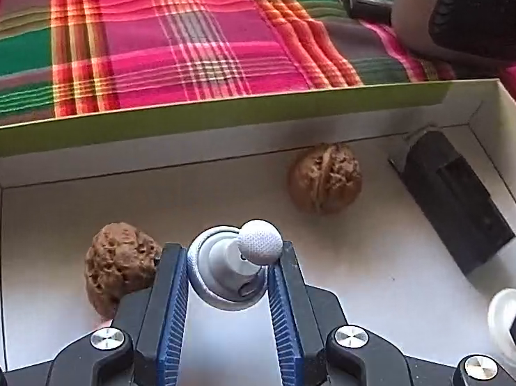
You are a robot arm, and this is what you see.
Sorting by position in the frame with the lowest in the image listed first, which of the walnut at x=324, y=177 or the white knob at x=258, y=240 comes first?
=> the white knob
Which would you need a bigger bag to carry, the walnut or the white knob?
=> the walnut
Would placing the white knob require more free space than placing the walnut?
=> no
